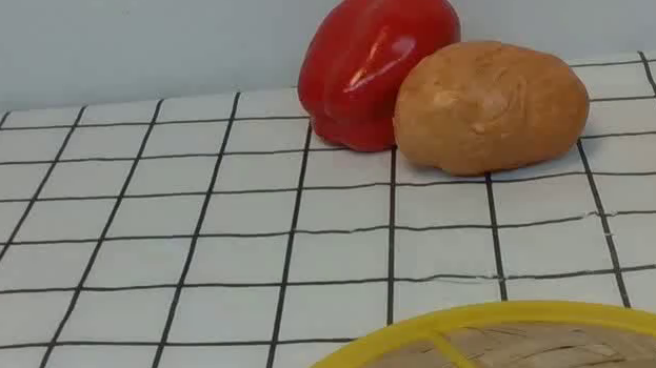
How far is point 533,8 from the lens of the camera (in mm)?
540

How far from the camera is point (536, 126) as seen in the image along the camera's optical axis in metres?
0.429

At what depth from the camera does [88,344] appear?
37.4cm

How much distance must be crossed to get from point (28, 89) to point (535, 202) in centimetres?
30.5

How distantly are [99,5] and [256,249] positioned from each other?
19.7cm

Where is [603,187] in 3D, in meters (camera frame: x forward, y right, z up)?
(0.435, 0.125, -0.002)

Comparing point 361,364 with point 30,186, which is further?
point 30,186

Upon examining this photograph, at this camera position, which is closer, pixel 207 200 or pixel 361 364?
pixel 361 364

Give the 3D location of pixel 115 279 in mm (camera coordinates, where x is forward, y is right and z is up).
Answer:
(410, -93, -41)

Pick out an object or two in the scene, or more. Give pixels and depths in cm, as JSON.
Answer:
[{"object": "cloth", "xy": [46, 286], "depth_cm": 41.0}]

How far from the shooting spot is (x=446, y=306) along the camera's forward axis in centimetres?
37.3

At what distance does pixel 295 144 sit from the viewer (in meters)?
0.498

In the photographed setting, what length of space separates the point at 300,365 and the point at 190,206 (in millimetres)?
131

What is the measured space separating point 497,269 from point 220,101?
22.3 cm

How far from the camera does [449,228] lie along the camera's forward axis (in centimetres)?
41.9

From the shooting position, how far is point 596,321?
1.122 ft

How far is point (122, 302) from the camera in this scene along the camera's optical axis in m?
0.395

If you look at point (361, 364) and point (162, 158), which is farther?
point (162, 158)
